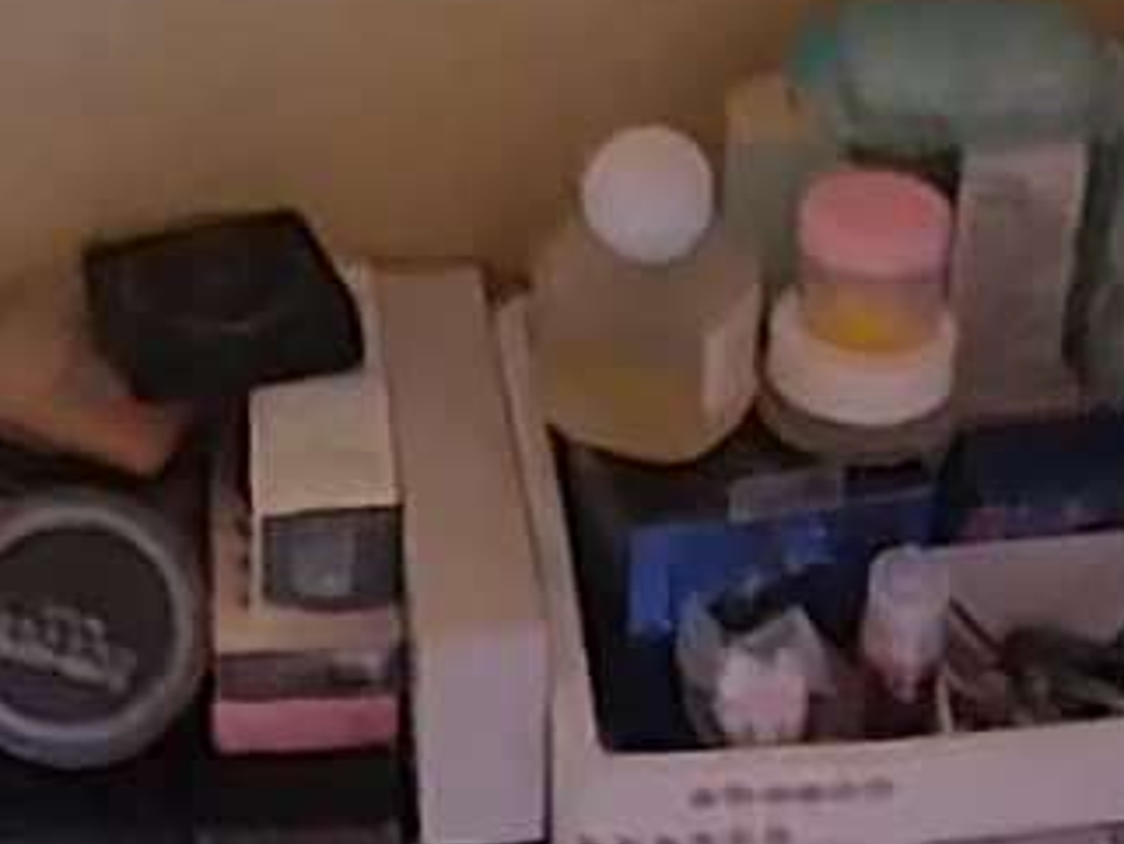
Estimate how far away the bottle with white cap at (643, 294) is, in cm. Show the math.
Opposite edges: (648, 123), (648, 465)
Physical size ≈ 8.6 cm
Size in pixels = 465 − 123 = 342 px
Focal length ≈ 2370 px
Depth = focal length × physical size ÷ size in pixels = 2370 × 8.6 ÷ 342 = 59.6 cm
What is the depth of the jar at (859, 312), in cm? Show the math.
Opposite edges: (879, 165), (851, 458)
Physical size ≈ 7.5 cm
Size in pixels = √((879 − 851)² + (458 − 165)²) = 294 px
Depth = focal length × physical size ÷ size in pixels = 2370 × 7.5 ÷ 294 = 60.5 cm
